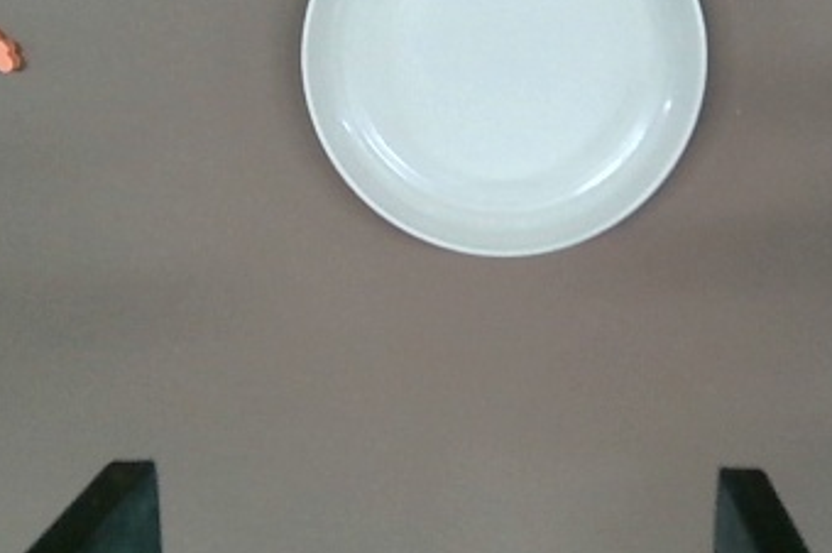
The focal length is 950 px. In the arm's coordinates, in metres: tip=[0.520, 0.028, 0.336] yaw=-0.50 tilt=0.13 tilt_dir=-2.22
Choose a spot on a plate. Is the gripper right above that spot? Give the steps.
Plate: pixel (505, 47)
Going straight down, the gripper lands at: (491, 103)
Offset right in the image ≈ 0.007 m
Offset up in the image ≈ 0.028 m
Image right, in the arm's axes = (cos(yaw), sin(yaw)) = (cos(-0.50), sin(-0.50)) = (0.878, -0.479)
Image up, in the arm's axes = (-sin(yaw), cos(yaw)) = (0.479, 0.878)
Move = offset right × image right + offset up × image up = 0.007 × (0.878, -0.479) + 0.028 × (0.479, 0.878) = (0.020, 0.021) m
New position = tip + move = (0.520, 0.028) + (0.020, 0.021) = (0.540, 0.049) m
Distance to move = √(0.020² + 0.021²) = 0.029 m
Lined up (within 0.02 m)? 0.029 ≥ 0.02, so no
